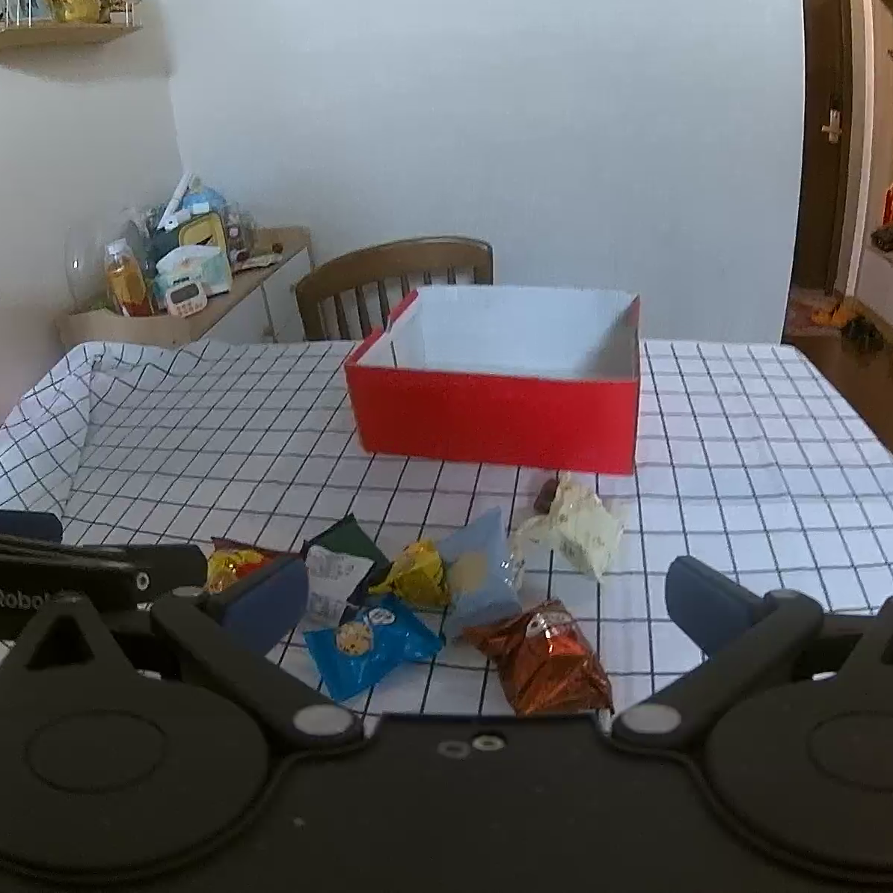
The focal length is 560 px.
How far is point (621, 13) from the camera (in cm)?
98.2
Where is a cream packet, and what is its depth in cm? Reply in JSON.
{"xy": [577, 531], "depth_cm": 41.9}
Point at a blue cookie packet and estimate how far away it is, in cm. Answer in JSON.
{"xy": [372, 642], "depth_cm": 34.5}
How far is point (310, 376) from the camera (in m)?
0.74
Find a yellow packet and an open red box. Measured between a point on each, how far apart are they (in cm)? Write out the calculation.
Yellow packet: at (420, 571), depth ~ 39.1 cm
Open red box: at (493, 417), depth ~ 51.1 cm
Difference across the image ~ 12.5 cm
Depth difference = 51.1 - 39.1 = 12.0 cm
Straight-line distance = sqrt(difference across the image**2 + depth difference**2) = sqrt(12.5**2 + 12.0**2) = 17.3 cm
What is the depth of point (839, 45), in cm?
203.4
